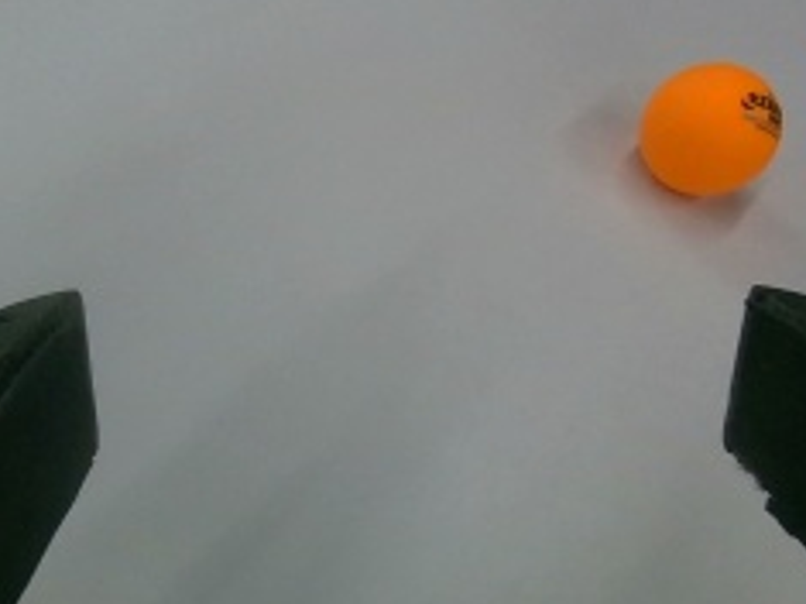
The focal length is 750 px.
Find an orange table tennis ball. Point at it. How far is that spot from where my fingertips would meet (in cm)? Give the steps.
Where the fingertips would meet: at (399, 327), depth ≈ 11.4 cm
Orange table tennis ball: at (711, 114), depth ≈ 21.2 cm
Ahead = object depth - fingertip depth = 21.2 - 11.4 = 9.8 cm
Right of the fingertips ≈ 9.8 cm
Down from the fingertips ≈ -5.4 cm
Total distance = √(ahead² + right² + down²) = √(9.8² + 9.8² + (-5.4)²) = 14.9 cm
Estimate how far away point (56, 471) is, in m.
0.083
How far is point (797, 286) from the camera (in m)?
0.225
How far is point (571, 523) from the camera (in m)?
0.173
